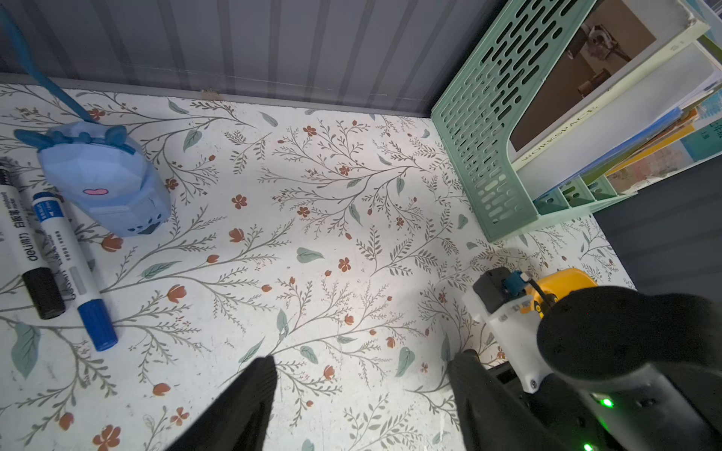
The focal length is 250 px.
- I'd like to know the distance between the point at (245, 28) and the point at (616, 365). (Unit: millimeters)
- 427 millimeters
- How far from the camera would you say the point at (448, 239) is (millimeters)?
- 375 millimeters
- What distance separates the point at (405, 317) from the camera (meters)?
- 0.305 meters
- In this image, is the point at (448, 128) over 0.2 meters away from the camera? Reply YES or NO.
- YES
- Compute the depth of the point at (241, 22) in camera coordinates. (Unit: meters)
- 0.294 meters
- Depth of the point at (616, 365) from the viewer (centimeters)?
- 12.7 centimeters
